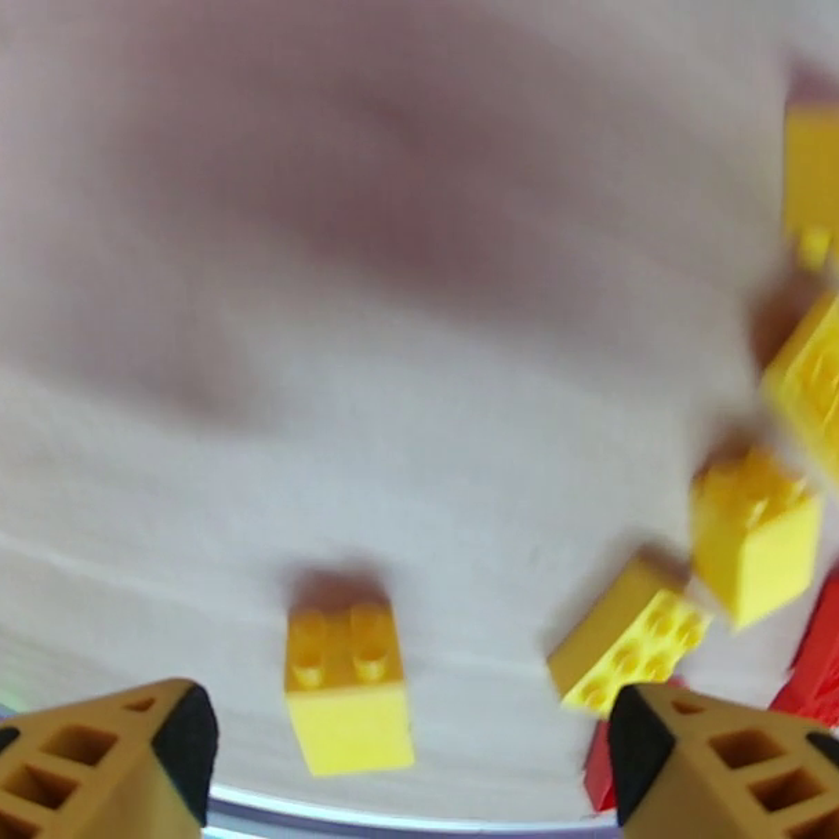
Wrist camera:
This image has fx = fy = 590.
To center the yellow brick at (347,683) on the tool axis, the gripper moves 0.017 m to the left and 0.035 m down.
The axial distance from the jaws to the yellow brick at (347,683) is 0.034 m.
